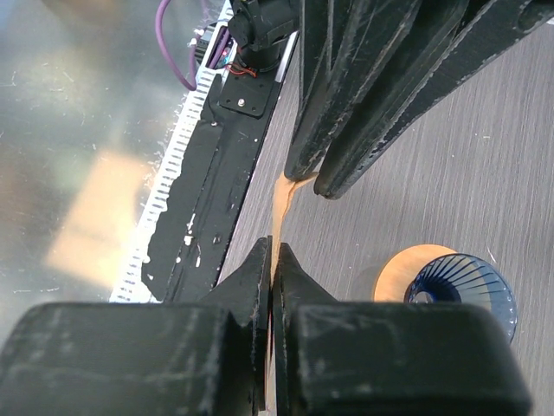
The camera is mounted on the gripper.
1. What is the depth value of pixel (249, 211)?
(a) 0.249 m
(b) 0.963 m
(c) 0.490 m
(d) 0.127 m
(c)
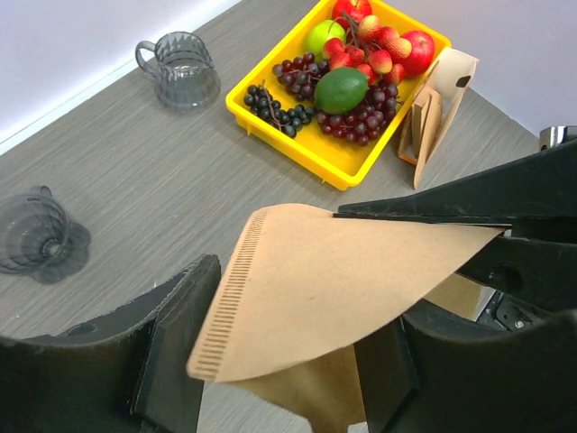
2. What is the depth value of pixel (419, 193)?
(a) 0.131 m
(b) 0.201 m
(a)
